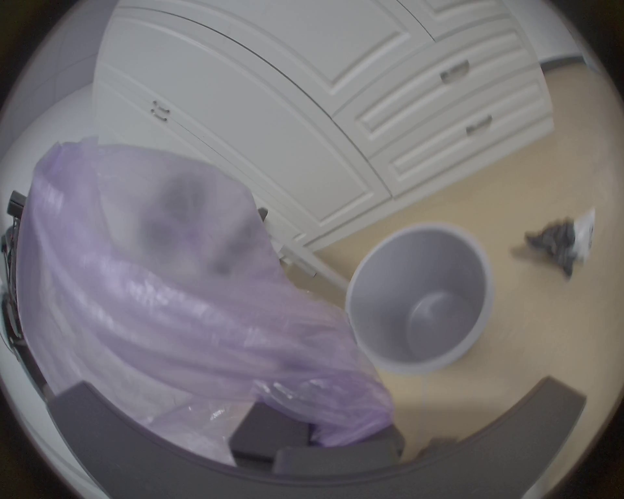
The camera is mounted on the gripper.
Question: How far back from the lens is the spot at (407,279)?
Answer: 34.2 centimetres.

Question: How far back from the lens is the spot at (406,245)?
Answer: 29.3 centimetres.

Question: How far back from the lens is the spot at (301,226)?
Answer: 83.9 centimetres.

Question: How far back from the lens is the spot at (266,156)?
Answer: 57.7 centimetres.

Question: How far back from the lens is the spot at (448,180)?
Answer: 49.3 centimetres.

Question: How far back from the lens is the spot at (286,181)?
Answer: 65.5 centimetres.

